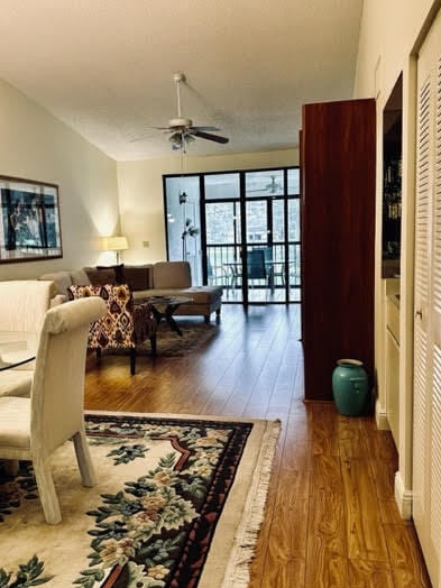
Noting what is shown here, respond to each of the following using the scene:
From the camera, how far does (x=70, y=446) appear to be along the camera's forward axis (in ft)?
9.56

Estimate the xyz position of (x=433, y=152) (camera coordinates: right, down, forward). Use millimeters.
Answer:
(731, -488, 1673)

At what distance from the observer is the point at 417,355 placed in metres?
1.91

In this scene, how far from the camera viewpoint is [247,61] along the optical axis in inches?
205

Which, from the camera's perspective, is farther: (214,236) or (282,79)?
(214,236)

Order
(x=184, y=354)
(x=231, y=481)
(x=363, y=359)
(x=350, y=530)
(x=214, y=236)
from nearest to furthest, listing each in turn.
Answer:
(x=350, y=530) < (x=231, y=481) < (x=363, y=359) < (x=184, y=354) < (x=214, y=236)

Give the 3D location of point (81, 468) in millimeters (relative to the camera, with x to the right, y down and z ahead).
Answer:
(-708, 887, 2419)

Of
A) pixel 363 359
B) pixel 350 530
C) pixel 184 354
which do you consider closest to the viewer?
pixel 350 530

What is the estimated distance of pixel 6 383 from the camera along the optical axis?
270cm

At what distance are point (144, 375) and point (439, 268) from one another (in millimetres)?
3336

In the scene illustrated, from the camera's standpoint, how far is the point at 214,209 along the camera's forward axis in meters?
8.81

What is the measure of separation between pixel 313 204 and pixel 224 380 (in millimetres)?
1701

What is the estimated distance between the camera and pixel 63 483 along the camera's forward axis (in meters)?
2.47

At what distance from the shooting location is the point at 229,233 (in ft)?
28.8

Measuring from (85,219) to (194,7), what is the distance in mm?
4151

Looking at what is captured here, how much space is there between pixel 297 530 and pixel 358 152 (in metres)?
2.42

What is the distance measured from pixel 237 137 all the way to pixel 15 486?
6412 millimetres

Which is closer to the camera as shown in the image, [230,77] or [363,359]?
[363,359]

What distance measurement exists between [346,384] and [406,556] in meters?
1.44

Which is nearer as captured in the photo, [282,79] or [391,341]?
[391,341]

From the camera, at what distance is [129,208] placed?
8.98 meters

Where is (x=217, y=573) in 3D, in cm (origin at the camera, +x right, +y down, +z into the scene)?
(-1, 103, 177)

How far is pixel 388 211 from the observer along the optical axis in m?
3.19
